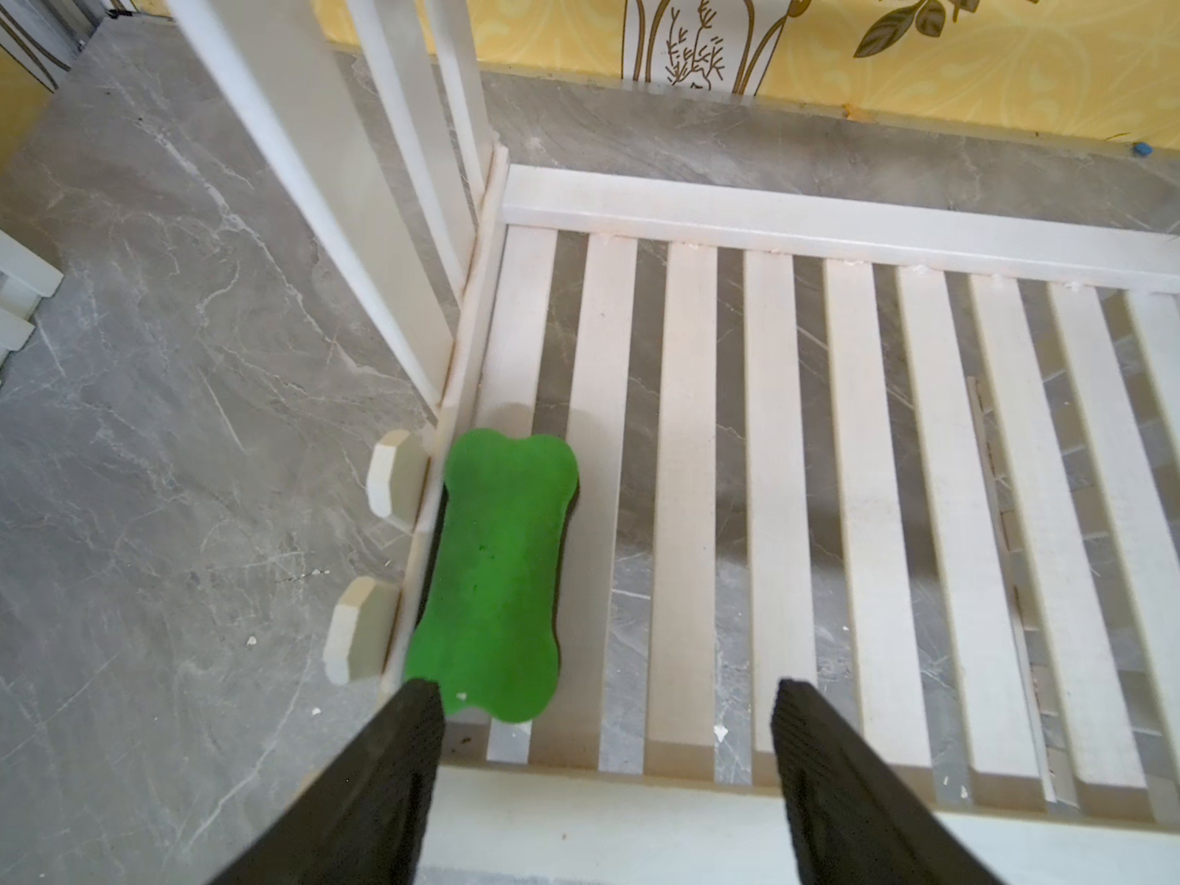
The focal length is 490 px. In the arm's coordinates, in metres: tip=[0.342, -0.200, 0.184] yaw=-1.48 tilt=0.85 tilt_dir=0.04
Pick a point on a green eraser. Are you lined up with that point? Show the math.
Green eraser: pixel (485, 640)
Spot straight below the gripper: (589, 685)
Error right in the image ≈ -0.028 m
Error up in the image ≈ 0.012 m
Image right, in the arm's axes = (cos(yaw), sin(yaw)) = (cos(-1.48), sin(-1.48)) = (0.091, -0.996)
Image up, in the arm's axes = (-sin(yaw), cos(yaw)) = (0.996, 0.091)
Move = error right × image right + error up × image up = -0.028 × (0.091, -0.996) + 0.012 × (0.996, 0.091) = (0.009, 0.029) m
New position = tip + move = (0.342, -0.200) + (0.009, 0.029) = (0.351, -0.171) m
Length of the move = √(0.009² + 0.029²) = 0.030 m
Lined up (within 0.02 m)? 0.030 ≥ 0.02, so no
